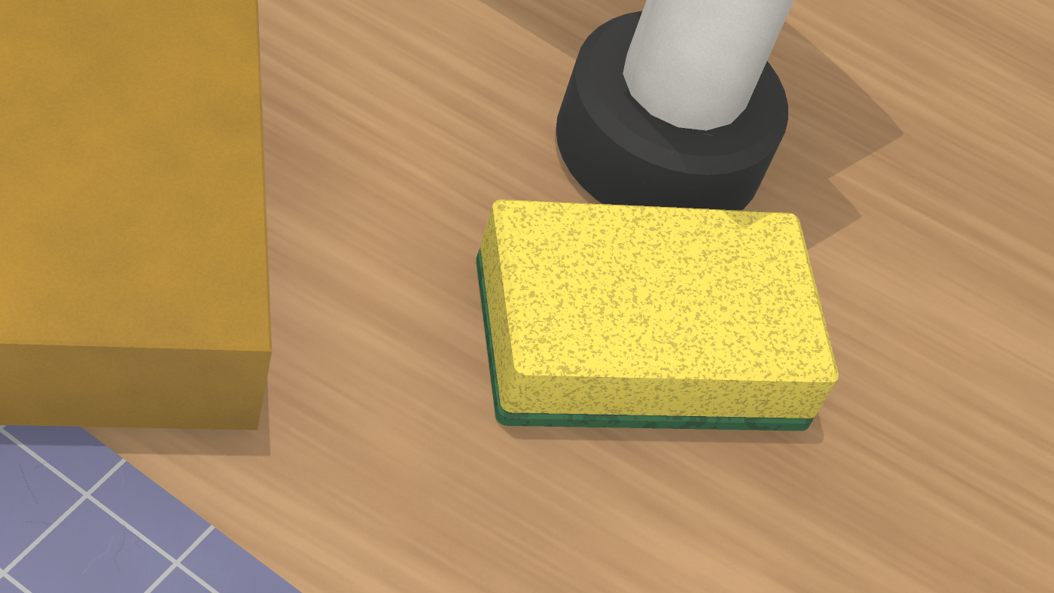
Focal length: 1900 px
What distance is the point at (x=12, y=363) from the camera at? A rough figure will do.

49 cm

Checking: how far is the sponge at (x=651, y=317) from my camera right now? A rough figure will do.

55 cm

The point at (x=849, y=441): less than 25 cm from camera? Write 1 for yes and 0 for no.

0

how far the sponge at (x=651, y=317) from the point at (x=515, y=577)
A rough figure will do.

9 cm

Determine the distance from the point at (x=77, y=418) to the point at (x=129, y=83). A rough figure will do.

10 cm

